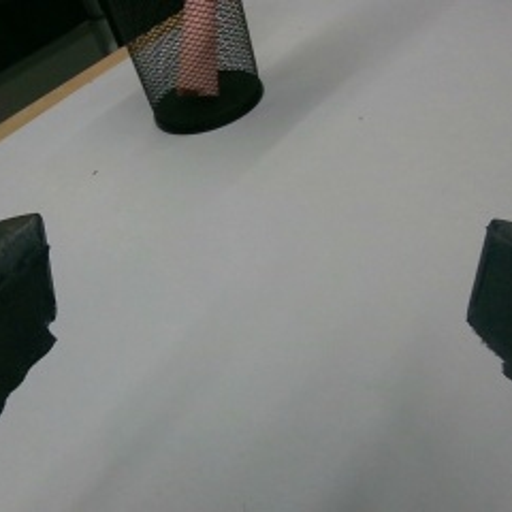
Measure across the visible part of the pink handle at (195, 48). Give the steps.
True size ≈ 2.3 cm
Opposite edges: (180, 48), (216, 48)
Size in pixels = 216 - 180 = 36 px
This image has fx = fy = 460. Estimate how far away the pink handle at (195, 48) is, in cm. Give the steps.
Depth = focal length × true size / size in pixels = 460 × 2.3 / 36 = 29.4 cm
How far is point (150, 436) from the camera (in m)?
0.169
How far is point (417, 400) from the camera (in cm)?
15.3
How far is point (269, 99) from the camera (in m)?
0.326
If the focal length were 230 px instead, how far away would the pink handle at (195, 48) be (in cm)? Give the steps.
Depth = focal length × true size / size in pixels = 230 × 2.3 / 36 = 14.7 cm
